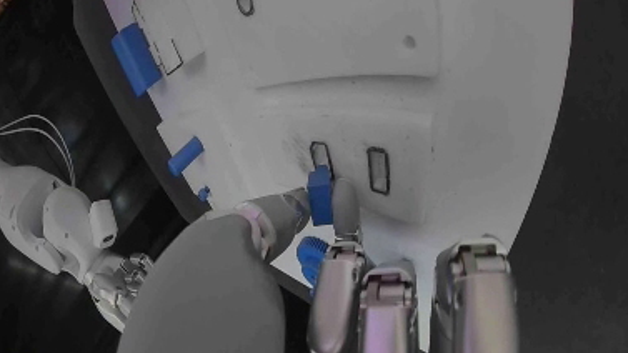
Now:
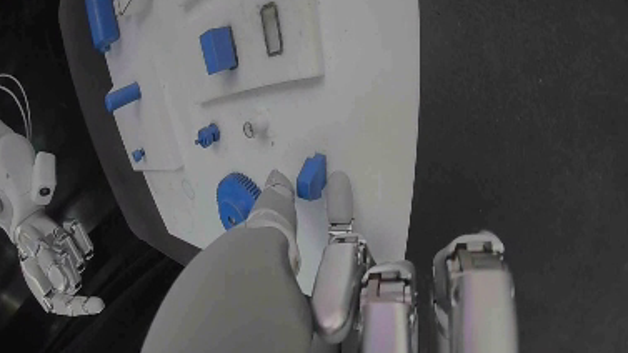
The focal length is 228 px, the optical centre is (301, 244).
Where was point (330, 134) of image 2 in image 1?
[418, 250]
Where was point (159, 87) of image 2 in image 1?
[224, 144]
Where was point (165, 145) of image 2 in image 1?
[236, 195]
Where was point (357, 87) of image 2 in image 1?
[450, 233]
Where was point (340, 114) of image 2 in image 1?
[430, 243]
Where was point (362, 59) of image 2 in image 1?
[460, 216]
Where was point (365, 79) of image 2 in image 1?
[459, 231]
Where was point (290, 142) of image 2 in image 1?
[378, 241]
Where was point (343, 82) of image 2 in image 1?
[439, 225]
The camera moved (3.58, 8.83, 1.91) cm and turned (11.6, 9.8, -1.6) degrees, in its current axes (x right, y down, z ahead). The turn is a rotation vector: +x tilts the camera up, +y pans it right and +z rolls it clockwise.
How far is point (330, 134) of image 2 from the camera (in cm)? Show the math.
Match in image 1: (418, 250)
Lens distortion: too large to triangulate
Depth by eye ≈ 13.0 cm
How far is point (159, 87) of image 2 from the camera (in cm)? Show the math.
Match in image 1: (224, 144)
Lens distortion: too large to triangulate
Depth by eye ≈ 18.1 cm
